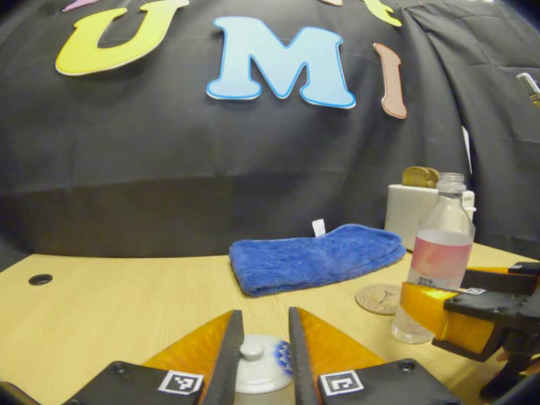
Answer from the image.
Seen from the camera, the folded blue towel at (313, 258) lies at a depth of 42.1 cm.
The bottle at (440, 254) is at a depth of 17.1 cm.
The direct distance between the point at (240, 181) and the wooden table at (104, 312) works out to 38.3 cm.
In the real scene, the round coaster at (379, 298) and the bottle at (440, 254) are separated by 17.1 cm, point to point.
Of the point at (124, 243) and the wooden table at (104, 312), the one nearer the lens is the wooden table at (104, 312).
